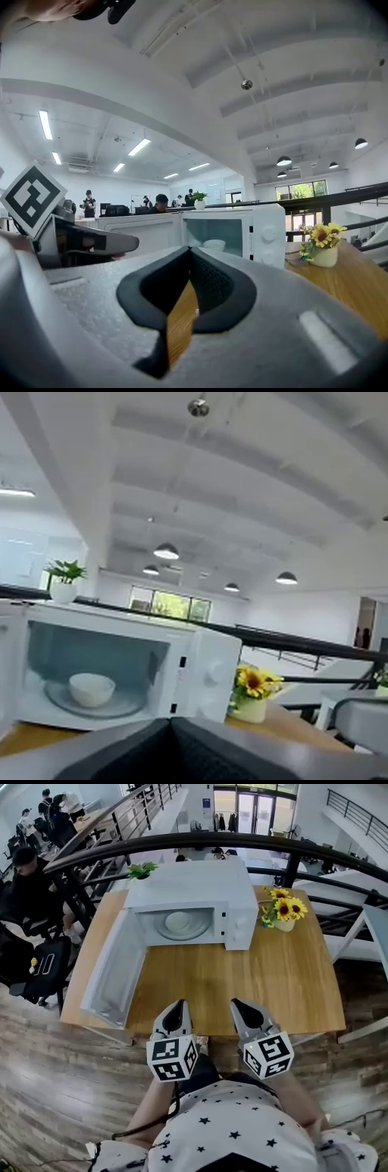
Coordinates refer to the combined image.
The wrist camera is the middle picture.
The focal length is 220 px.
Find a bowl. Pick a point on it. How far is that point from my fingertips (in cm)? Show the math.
Where the fingertips would meet: at (182, 714), depth ≈ 11.0 cm
Bowl: at (90, 688), depth ≈ 44.6 cm
Ahead = object depth - fingertip depth = 44.6 - 11.0 = 33.6 cm
Right of the fingertips ≈ -17.3 cm
Down from the fingertips ≈ 10.8 cm
Straight-line distance = √(ahead² + right² + down²) = √(33.6² + (-17.3)² + 10.8²) = 39.3 cm
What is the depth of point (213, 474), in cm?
369.3
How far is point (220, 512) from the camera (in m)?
4.701
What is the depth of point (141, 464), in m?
3.682
